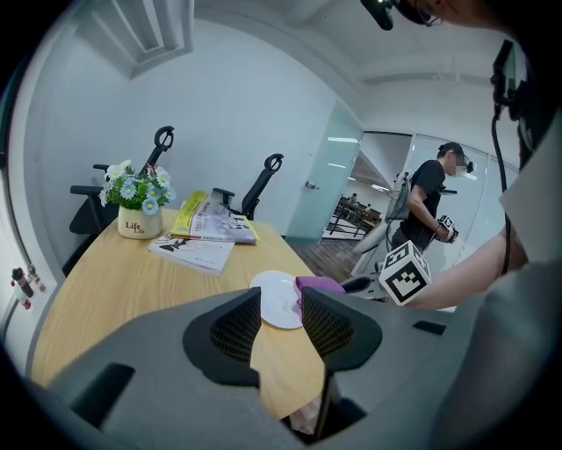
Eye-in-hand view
Q1. How long would a straight line from point x=351, y=151 to point x=307, y=120 be?
[A] 0.7 m
[B] 1.0 m
[C] 1.7 m
A1. B

Q2. Kindly provide the distance between point x=211, y=334 and point x=242, y=209.
[A] 2.2 m
[B] 1.1 m
[C] 0.6 m
[D] 0.3 m
A2. B

Q3. dist point x=262, y=237 to point x=297, y=226?
[A] 3.1 m
[B] 5.7 m
[C] 1.7 m
[D] 10.4 m
A3. C

Q4. Is point x=242, y=209 or point x=262, y=237 the nearer one?
[A] point x=242, y=209
[B] point x=262, y=237
A4. B

Q5. Quick one: point x=316, y=235 nearer the lens than point x=297, y=226?
[A] No
[B] Yes
A5. A

